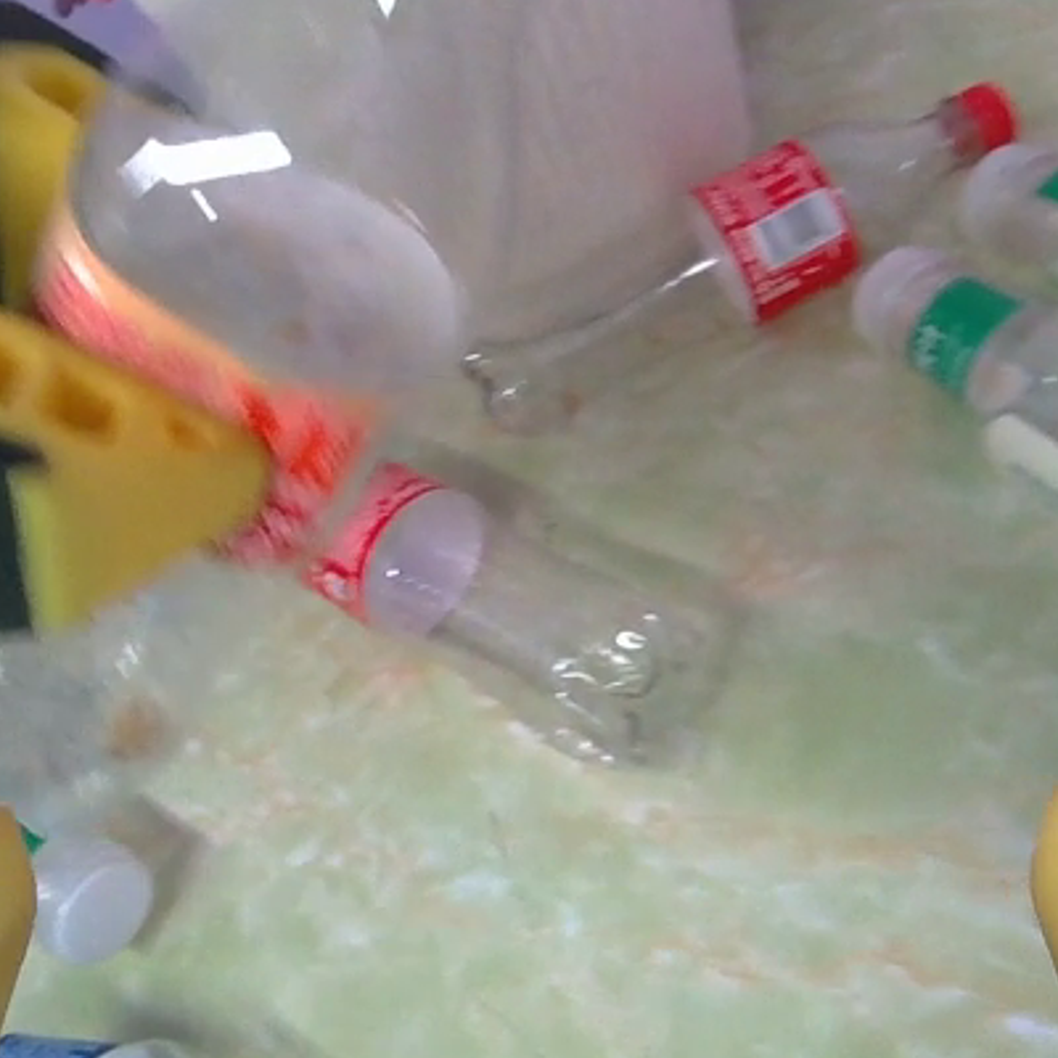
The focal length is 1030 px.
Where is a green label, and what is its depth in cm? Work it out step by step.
Location: (945, 342)
Opposite edges: (929, 374), (987, 286)
Size in pixels = sqrt((987 - 929)^2 + (374 - 286)^2) = 105 px
Real size ≈ 3.5 cm
Distance = focal length * real size / size in pixels = 1030 * 3.5 / 105 = 34.3 cm
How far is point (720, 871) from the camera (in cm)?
31.8
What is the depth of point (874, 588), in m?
0.353
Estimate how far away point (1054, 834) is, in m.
0.090
